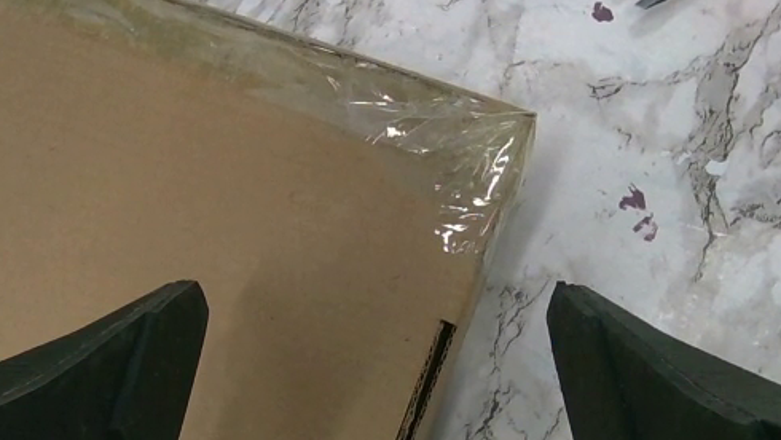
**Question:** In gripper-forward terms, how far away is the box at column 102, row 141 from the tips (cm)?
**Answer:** 5.9 centimeters more.

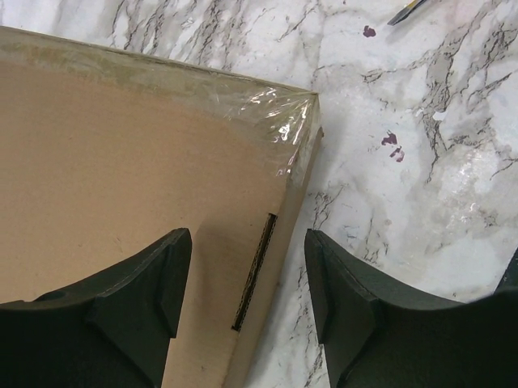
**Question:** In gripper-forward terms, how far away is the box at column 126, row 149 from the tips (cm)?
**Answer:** 5.4 centimeters more.

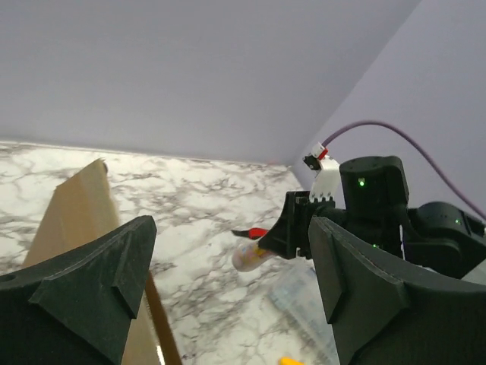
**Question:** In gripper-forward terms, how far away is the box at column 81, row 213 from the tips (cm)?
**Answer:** 8.7 centimeters more.

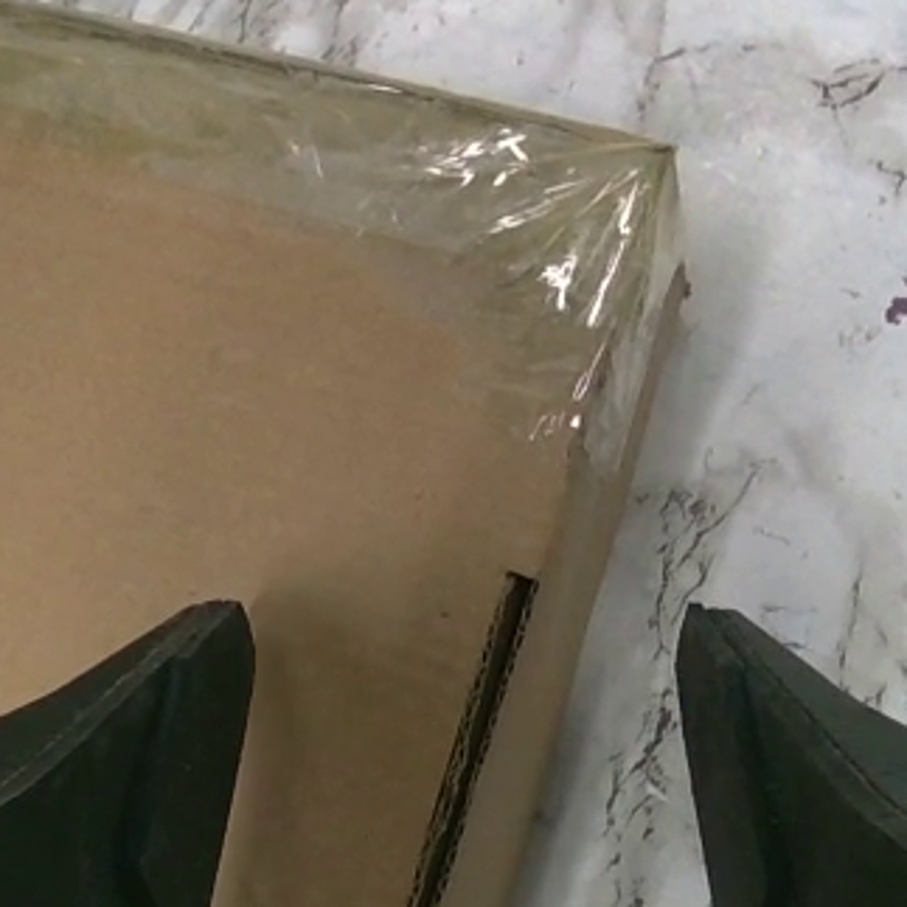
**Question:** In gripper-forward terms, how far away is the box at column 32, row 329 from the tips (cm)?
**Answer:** 4.8 centimeters more.

